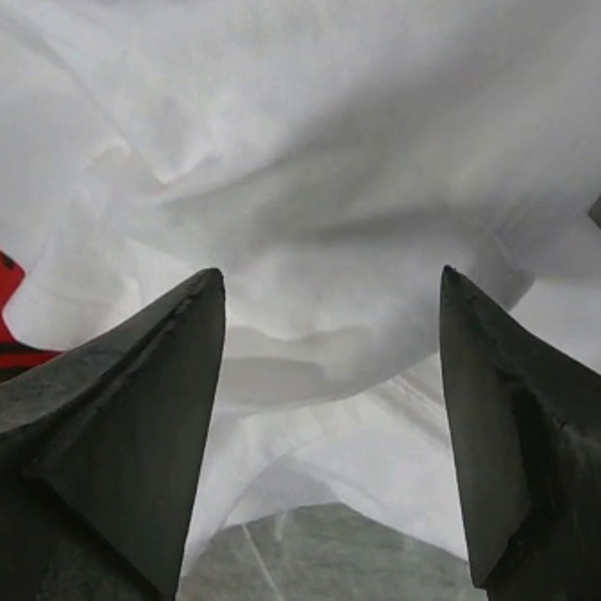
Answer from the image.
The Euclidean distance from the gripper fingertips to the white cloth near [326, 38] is 5.4 centimeters.
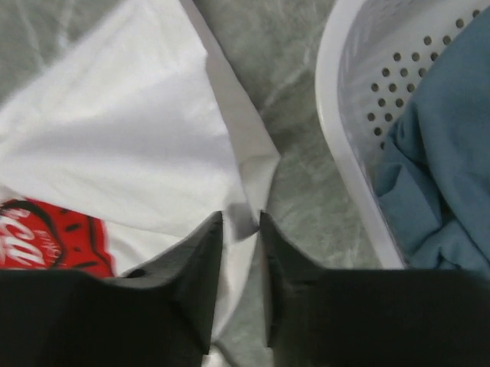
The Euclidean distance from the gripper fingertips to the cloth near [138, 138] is 10.5 centimeters.
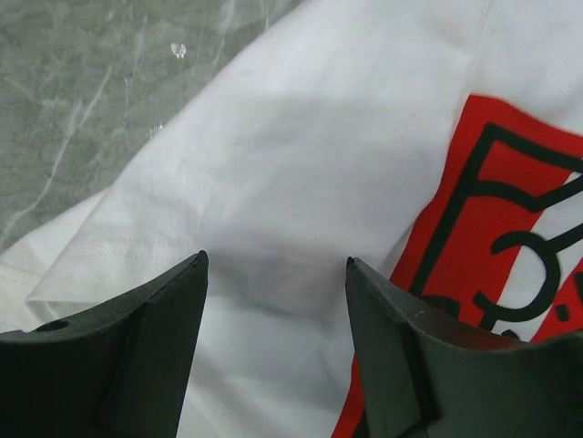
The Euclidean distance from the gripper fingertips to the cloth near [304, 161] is 4.9 centimeters.
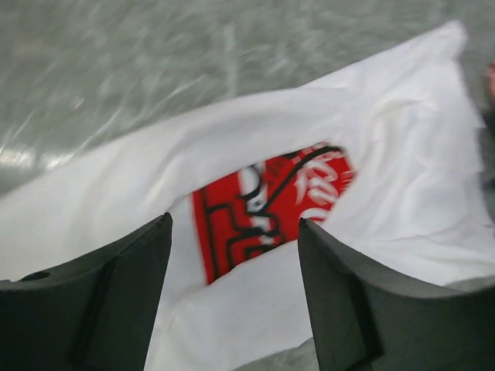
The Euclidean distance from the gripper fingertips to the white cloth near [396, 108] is 33.7 centimeters.
